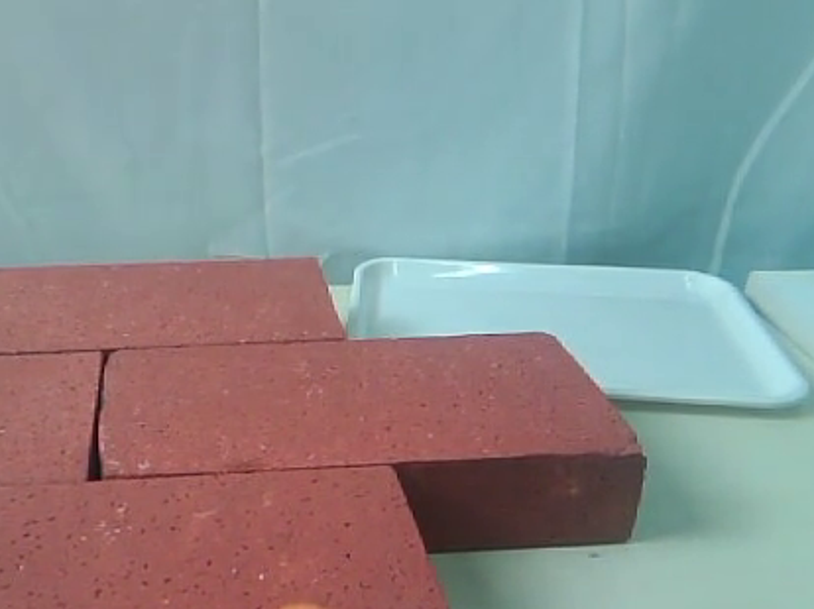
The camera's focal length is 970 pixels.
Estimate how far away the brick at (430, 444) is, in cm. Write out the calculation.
Physical span: about 23.1 cm
Endpoints: (102, 456), (634, 437)
Apparent span = sqrt((634 - 102)^2 + (456 - 437)^2) = 532 px
Distance from the camera = focal length * physical span / apparent span = 970 * 23.1 / 532 = 42.1 cm
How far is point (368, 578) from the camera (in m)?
0.342
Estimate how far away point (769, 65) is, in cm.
66.4
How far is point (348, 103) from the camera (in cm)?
65.7
